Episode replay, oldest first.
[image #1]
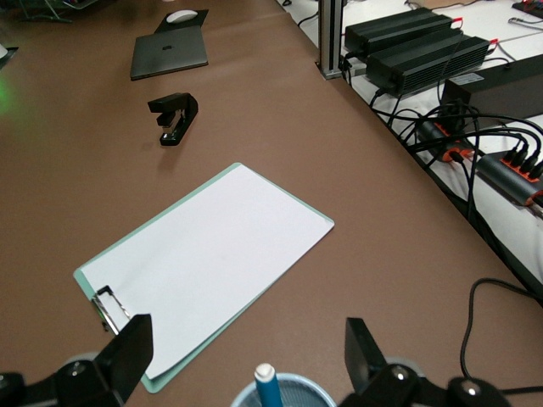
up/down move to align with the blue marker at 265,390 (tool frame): Down 71 millimetres.
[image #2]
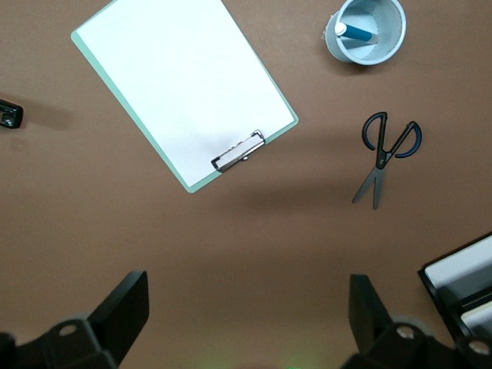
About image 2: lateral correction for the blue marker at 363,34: Right.
